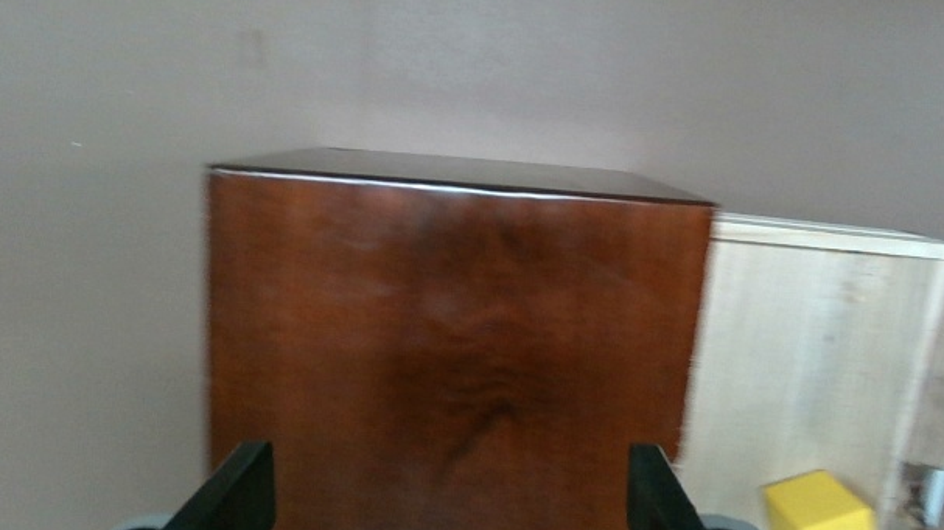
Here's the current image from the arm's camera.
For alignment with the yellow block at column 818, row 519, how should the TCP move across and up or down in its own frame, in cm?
right 23 centimetres, down 16 centimetres
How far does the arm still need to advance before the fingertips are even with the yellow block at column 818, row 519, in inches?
9 inches
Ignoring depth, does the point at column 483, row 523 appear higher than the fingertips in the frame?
no
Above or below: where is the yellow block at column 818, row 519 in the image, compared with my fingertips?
below
